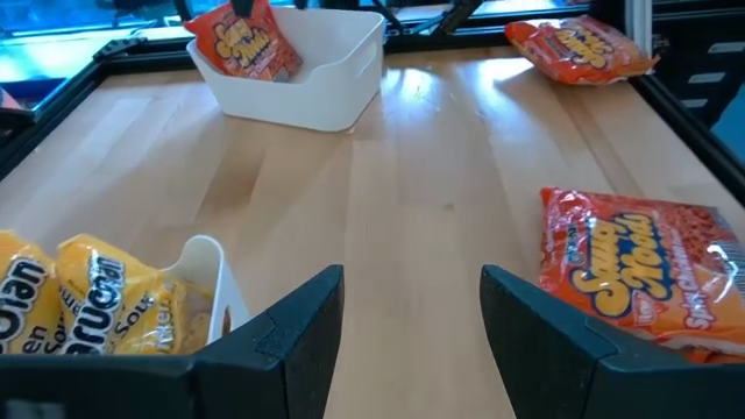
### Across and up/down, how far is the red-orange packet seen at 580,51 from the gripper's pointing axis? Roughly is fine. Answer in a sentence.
To line the gripper up with the red-orange packet seen at 580,51 in its own frame, it should move 22 cm right and 8 cm up.

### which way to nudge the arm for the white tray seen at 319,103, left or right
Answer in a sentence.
The white tray seen at 319,103 is positioned to the gripper's left.

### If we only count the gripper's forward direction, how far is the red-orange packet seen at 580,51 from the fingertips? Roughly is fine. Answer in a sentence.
The approach depth from the fingertips to the red-orange packet seen at 580,51 is about 36 cm.

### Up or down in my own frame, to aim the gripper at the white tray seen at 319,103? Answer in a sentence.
To aim directly at the white tray seen at 319,103, the end effector must shift, in its own frame, up.

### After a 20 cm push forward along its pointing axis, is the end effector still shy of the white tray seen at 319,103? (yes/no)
Yes.

